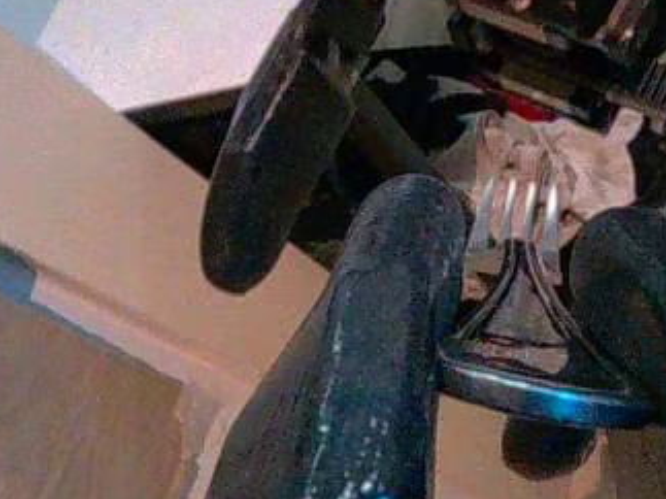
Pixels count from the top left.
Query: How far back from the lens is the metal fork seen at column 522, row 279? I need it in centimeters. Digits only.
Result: 10.9
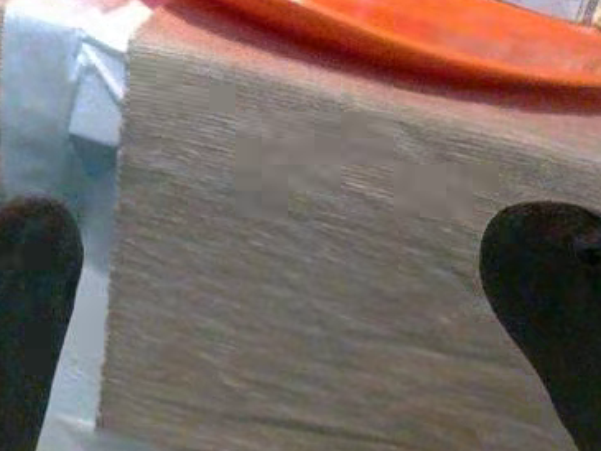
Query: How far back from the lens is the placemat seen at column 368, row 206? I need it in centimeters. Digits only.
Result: 20.0
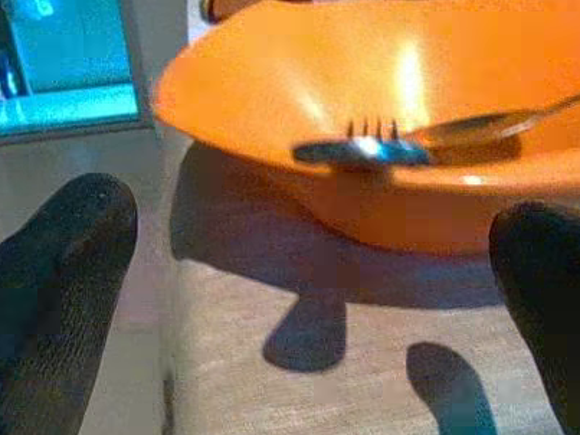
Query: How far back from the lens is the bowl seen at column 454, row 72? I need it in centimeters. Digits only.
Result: 25.0
